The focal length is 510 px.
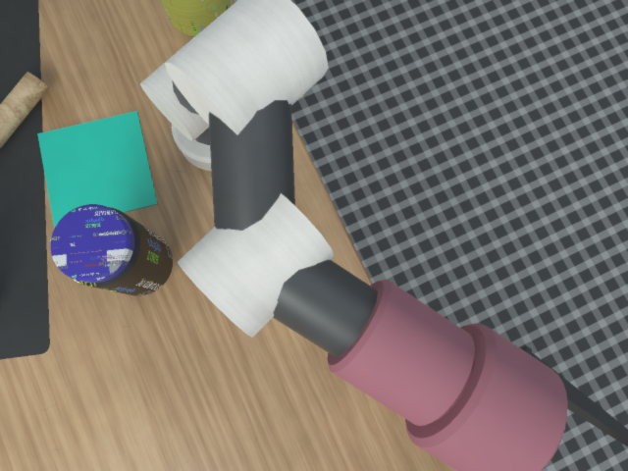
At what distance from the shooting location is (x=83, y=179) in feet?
1.718

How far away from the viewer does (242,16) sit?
261mm

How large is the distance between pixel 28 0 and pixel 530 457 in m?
0.647

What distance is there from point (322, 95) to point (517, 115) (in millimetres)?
587

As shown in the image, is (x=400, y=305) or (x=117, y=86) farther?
(x=117, y=86)

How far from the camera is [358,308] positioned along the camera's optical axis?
11.12 inches

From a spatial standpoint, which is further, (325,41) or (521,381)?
(325,41)

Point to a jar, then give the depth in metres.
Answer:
[110, 251], 0.383 metres

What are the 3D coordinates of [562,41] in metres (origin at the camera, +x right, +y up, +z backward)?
(0.768, 0.598, -1.562)

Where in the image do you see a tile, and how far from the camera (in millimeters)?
(97, 166), 527 millimeters

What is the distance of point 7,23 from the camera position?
55.7cm

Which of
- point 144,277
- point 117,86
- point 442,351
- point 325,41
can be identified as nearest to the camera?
point 442,351

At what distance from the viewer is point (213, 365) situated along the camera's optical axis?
49.6 cm

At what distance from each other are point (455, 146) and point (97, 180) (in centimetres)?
117.6

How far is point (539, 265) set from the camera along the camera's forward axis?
142.9 centimetres

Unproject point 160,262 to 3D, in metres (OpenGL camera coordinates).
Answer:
(-0.141, -0.025, -0.464)

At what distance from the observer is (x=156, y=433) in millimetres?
483

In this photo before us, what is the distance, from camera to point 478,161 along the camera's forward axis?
4.862 feet

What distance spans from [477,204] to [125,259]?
124.1 cm
